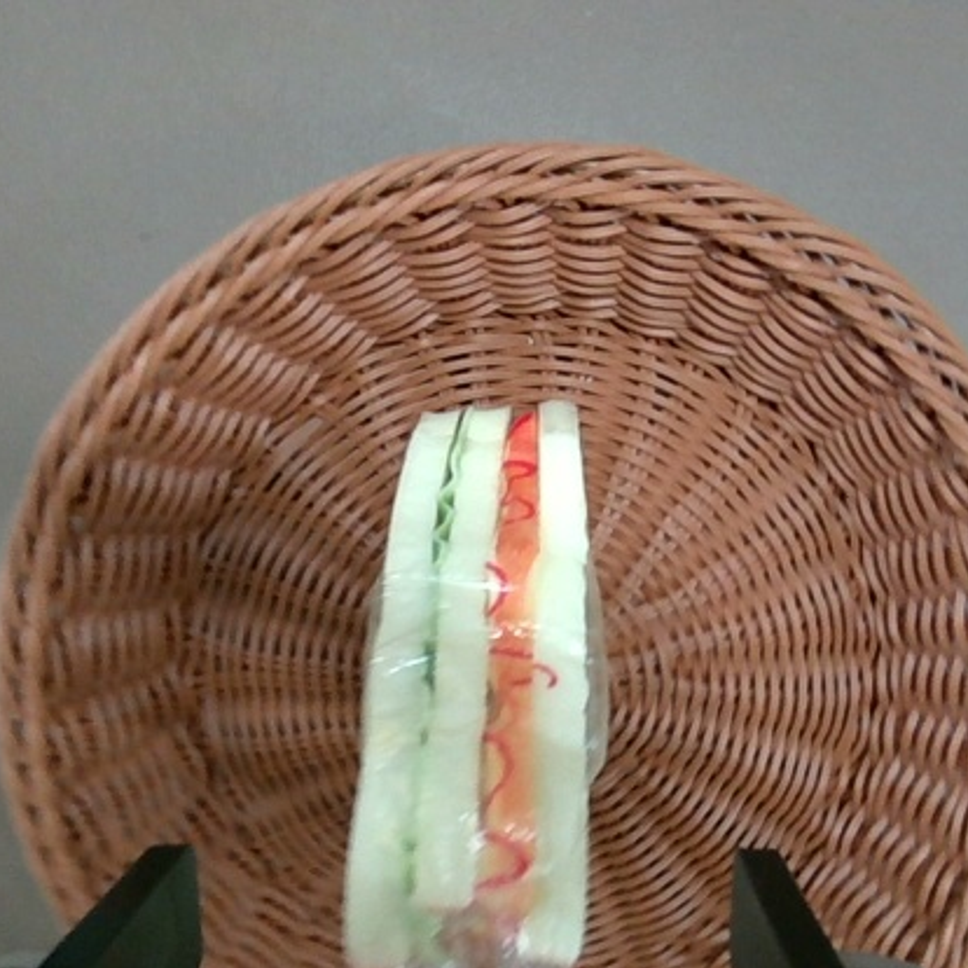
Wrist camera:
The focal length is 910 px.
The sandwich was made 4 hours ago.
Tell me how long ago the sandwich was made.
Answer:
4 hours ago
Gripper pointing at the spot @ (480, 714) with under 30 millimetres of offset from its axis?
Answer:
Yes
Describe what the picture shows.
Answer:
A sandwich in clear plastic wrap lies in a round brown wicker basket on a plain grey surface, with two dark gripper fingers at the bottom edge.
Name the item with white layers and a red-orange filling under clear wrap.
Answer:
A wrapped sandwich
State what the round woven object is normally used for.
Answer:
Holding or carrying things
